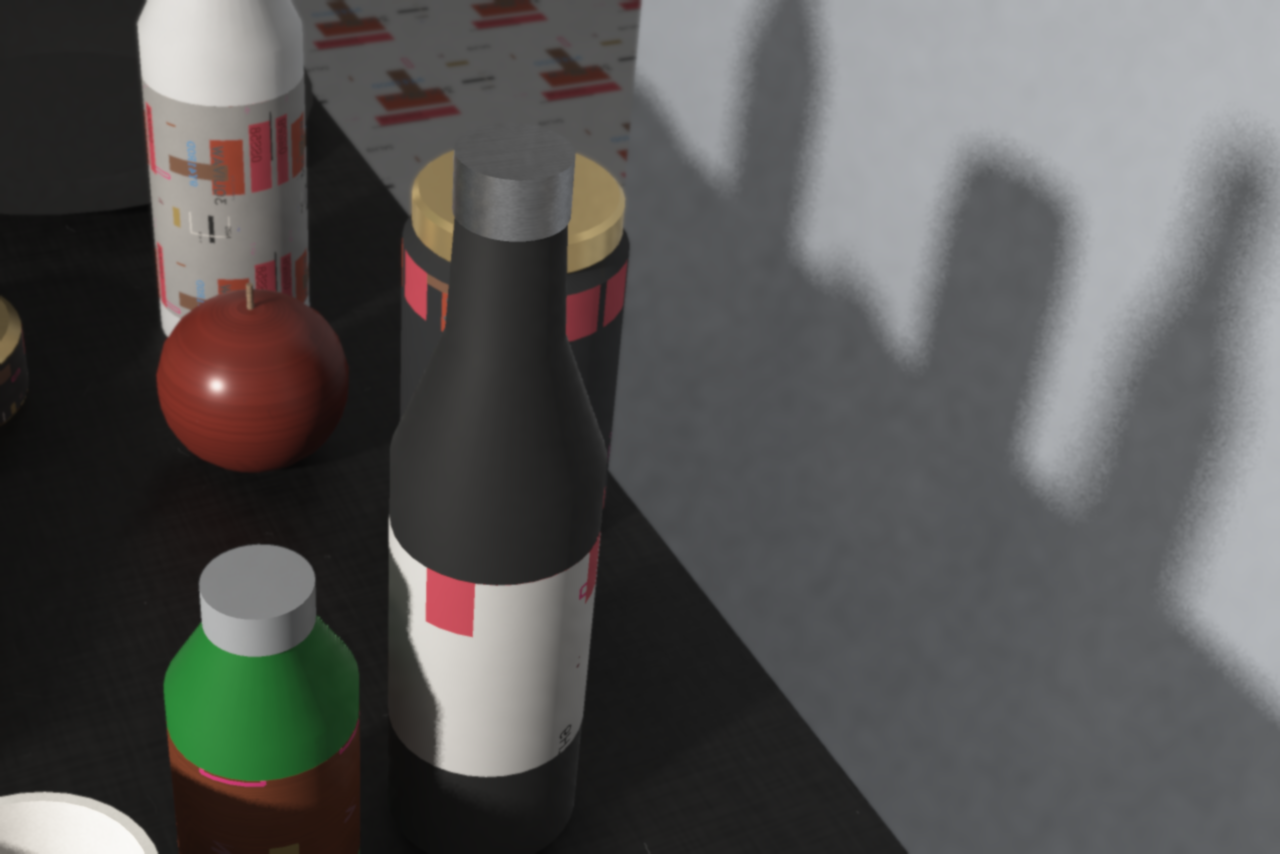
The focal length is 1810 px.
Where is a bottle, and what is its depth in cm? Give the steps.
Position in the image: (263, 715)
Edges: (165, 699), (358, 699)
Size in the image = 358 - 165 = 193 px
Physical size ~ 5.1 cm
Depth = focal length * physical size / size in the image = 1810 * 5.1 / 193 = 47.8 cm
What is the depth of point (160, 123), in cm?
70.7
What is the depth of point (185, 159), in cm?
70.9
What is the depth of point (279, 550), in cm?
48.9
